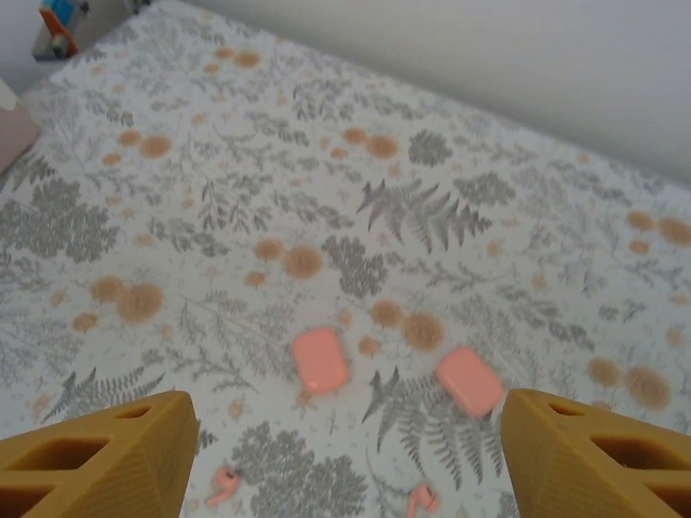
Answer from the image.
dist the surface at (242, 479) to the surface at (530, 113)? No need to be exact.
0.57 m

dist the loose coral earbud located at (224, 486) to the surface at (506, 346)? No need to be exact.
0.29 m

dist the surface at (106, 86) to the surface at (137, 233)? No need to be exact.
0.27 m

dist the surface at (409, 298) to the surface at (71, 338)? No need to be exact.
0.34 m

Tell me the distance from the viewpoint to the surface at (506, 346). No need to be exact.
0.42 m

please estimate depth for the loose coral earbud located at (224, 486)
No need to be exact.
0.36 m

How far off is the surface at (106, 86) from whoever took this picture? No need to be exact.
0.61 m

